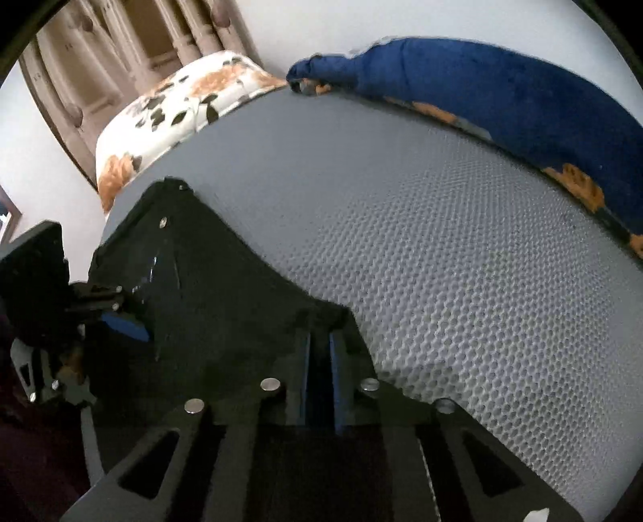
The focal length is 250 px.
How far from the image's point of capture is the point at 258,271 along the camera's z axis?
6.19 inches

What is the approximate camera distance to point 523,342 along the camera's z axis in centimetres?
10.0

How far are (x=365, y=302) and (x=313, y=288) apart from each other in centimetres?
3.5

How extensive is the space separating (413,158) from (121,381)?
0.33 meters

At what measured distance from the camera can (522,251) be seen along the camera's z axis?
0.423 ft

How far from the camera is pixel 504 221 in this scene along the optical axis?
0.479 feet

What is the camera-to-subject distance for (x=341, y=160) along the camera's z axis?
234mm

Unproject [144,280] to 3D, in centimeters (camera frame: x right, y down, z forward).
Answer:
(-16.3, 0.9, 18.7)

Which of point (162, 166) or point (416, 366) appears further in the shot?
point (162, 166)

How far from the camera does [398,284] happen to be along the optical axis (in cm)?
14.5

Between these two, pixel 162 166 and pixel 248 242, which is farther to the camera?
pixel 162 166

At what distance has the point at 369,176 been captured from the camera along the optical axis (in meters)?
0.21

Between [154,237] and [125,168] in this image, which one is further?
[125,168]

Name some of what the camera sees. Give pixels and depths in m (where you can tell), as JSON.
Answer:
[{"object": "white floral pillow", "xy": [173, 113], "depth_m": 0.491}, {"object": "pants", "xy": [225, 305], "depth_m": 0.149}, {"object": "wooden headboard", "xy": [101, 60]}]

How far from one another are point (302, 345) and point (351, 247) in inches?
3.57

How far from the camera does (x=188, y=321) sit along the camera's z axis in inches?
5.96

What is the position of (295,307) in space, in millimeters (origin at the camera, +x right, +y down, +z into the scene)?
(-14, 20, 136)

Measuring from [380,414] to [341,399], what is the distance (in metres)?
0.01
